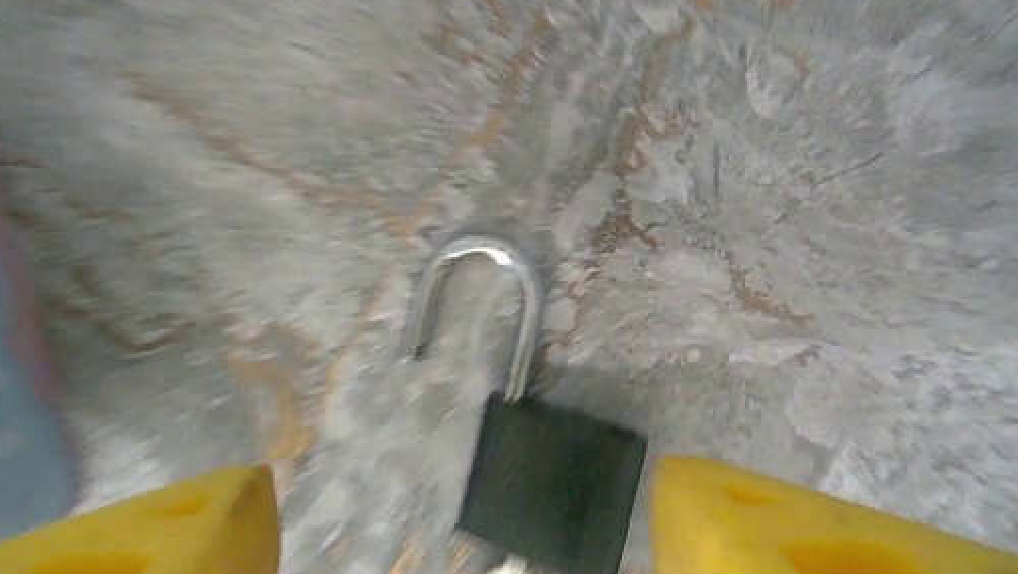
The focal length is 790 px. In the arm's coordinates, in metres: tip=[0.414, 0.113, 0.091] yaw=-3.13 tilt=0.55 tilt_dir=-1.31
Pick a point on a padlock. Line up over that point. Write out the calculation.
Padlock: pixel (556, 473)
Where the gripper would land: (513, 407)
Error right in the picture ≈ 0.008 m
Error up in the picture ≈ -0.013 m
Picture right, in the arm's axes = (cos(yaw), sin(yaw)) = (cos(-3.13), sin(-3.13)) = (-1.000, -0.012)
Picture up, in the arm's axes = (-sin(yaw), cos(yaw)) = (0.012, -1.000)
Move = error right · picture right + error up · picture up = 0.008 · (-1.000, -0.012) + (-0.013) · (0.012, -1.000) = (-0.008, 0.013) m
Goal = tip + move = (0.414, 0.113) + (-0.008, 0.013) = (0.406, 0.126) m
Length of the move = √((-0.008)² + 0.013²) = 0.015 m
Already lined up (within 0.02 m)? 0.015 < 0.02, so yes
